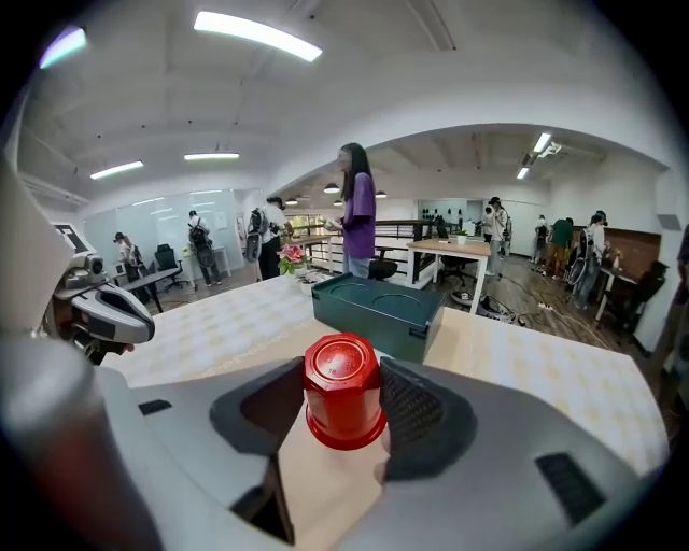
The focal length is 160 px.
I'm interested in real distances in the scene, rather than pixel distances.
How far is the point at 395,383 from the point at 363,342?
0.120 ft

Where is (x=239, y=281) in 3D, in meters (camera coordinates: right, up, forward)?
(-2.213, -0.011, 3.061)

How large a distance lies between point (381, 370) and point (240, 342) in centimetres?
30.4

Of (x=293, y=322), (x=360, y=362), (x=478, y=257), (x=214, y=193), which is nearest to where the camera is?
(x=360, y=362)

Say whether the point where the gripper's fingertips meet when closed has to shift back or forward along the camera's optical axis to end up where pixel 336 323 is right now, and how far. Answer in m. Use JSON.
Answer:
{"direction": "forward", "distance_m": 0.212}

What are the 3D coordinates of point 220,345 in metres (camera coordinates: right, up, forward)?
(-0.253, -0.132, 0.269)

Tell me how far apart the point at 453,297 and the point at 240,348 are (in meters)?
2.156

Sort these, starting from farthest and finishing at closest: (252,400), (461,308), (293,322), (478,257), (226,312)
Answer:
(461,308), (478,257), (226,312), (293,322), (252,400)

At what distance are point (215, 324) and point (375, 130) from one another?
2.669 m

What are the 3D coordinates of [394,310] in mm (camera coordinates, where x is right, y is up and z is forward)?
(79, -47, 249)

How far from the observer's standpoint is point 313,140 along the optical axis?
2.448m

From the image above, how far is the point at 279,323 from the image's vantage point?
13.81 inches

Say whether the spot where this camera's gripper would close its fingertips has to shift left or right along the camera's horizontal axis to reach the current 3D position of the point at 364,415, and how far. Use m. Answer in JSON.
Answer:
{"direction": "right", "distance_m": 0.022}

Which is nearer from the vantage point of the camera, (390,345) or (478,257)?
(390,345)

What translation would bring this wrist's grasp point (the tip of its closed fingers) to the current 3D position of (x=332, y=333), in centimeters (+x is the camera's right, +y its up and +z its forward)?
(-1.9, -5.1, 20.7)

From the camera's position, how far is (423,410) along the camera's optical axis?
66 mm

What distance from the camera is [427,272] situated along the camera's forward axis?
252.1 centimetres

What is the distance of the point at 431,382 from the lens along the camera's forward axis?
0.227 feet

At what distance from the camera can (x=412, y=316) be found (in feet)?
0.751

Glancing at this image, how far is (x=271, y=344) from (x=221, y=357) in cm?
10.0

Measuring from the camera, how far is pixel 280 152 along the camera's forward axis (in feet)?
10.407

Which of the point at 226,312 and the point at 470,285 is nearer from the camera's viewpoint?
the point at 226,312

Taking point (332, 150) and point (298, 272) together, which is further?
point (332, 150)

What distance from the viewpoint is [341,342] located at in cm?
11.6

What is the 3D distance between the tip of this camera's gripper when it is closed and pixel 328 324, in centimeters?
23.4

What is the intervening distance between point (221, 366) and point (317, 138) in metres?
3.519

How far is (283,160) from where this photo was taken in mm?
3196
